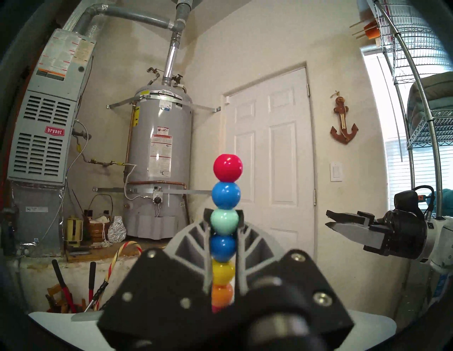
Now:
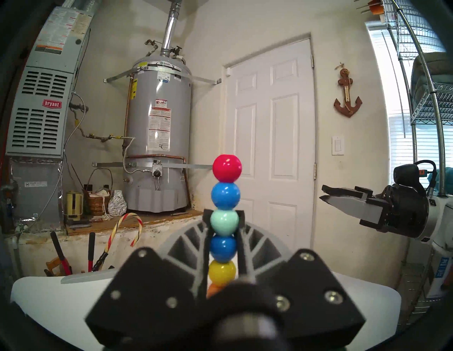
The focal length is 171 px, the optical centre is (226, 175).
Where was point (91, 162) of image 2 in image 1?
[92, 187]
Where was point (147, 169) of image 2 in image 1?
[148, 195]
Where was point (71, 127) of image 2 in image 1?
[73, 154]
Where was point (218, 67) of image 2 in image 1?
[217, 95]
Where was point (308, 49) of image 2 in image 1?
[304, 78]
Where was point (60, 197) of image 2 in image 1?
[61, 223]
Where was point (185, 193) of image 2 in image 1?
[185, 218]
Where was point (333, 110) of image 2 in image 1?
[330, 137]
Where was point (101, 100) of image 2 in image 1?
[104, 126]
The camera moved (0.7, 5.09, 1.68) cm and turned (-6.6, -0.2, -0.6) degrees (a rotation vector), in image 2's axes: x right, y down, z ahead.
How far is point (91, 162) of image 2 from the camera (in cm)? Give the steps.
Match in image 1: (92, 187)
Lens distortion: too large to triangulate
Depth ≈ 151.0 cm
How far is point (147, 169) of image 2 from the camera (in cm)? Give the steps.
Match in image 1: (148, 195)
Lens distortion: small
Corrected for the turn = (148, 195) rotated by (6.6, 0.2, 0.6) degrees = (149, 174)
Disparity in y = 174 - 169 = 5 px, too small to triangulate
Depth ≈ 137.8 cm
